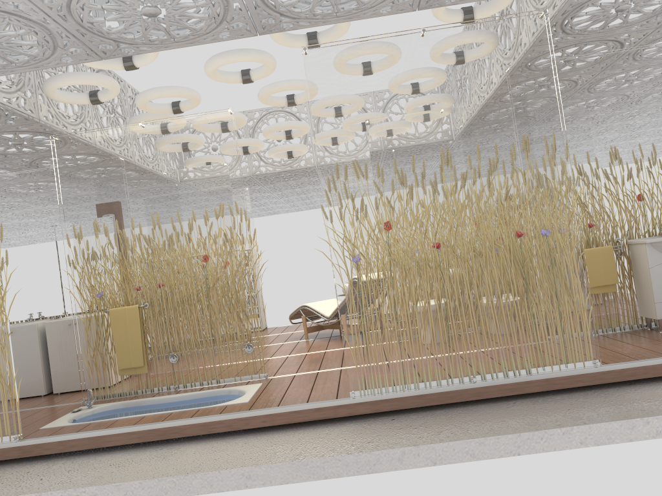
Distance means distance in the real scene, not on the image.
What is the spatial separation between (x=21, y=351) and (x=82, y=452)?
7.99ft

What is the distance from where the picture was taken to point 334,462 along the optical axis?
3.46 meters

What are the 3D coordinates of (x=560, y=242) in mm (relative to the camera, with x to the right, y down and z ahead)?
(1644, -39, 4101)

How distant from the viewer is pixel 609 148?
5327mm

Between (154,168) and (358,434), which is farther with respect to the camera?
(154,168)

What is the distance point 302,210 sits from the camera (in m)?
17.7

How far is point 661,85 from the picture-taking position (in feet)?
17.5

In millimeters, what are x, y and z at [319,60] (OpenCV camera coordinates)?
(-88, -1380, 4213)

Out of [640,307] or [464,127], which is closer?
[464,127]

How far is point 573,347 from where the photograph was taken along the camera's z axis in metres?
4.08

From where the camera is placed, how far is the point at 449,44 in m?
4.17

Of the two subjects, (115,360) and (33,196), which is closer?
(115,360)

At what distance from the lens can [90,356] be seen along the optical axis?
18.1 feet

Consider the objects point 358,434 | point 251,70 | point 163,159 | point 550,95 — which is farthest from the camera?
point 251,70

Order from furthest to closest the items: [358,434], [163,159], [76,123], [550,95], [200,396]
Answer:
[76,123] > [163,159] > [200,396] > [550,95] > [358,434]

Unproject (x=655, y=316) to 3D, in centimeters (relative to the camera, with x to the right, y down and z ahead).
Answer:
(283, 60, 499)

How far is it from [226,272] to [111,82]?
7.10ft

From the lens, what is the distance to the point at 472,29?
4.16 metres

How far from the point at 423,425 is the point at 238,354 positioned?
2.20 metres

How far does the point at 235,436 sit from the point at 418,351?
4.85 feet

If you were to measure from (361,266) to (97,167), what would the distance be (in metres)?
2.99

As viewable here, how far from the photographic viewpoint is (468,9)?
5127 millimetres

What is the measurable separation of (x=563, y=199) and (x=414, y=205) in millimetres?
1060
